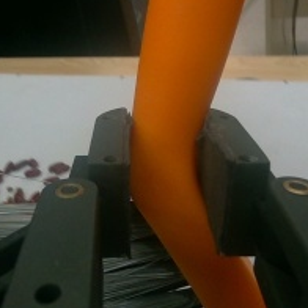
I'm wondering how far the curved orange handle at (182, 110) is from the spot at pixel (241, 226). Give it in centimetres. Digits only.
3.1
What is the depth value of the curved orange handle at (182, 110)? Give it in centimetres. Digits only.
8.7
What's the depth to the spot at pixel (58, 126)? Give it in centimetres. Digits only.
38.1
Need to know the nearer one: the spot at pixel (14, 52) or the spot at pixel (217, 279).
spot at pixel (217, 279)
Camera-to-spot at pixel (61, 151) range? Give it in centimetres. Digits only.
34.0
Estimate the distance from the camera to the spot at pixel (241, 226). Give it in centimetres. Digits only.
8.1
The spot at pixel (137, 137) and the spot at pixel (61, 151): distance? Give it in centimetres. Digits only.
26.4
distance camera the spot at pixel (249, 176)
Give it in centimetres. Digits only.
7.5
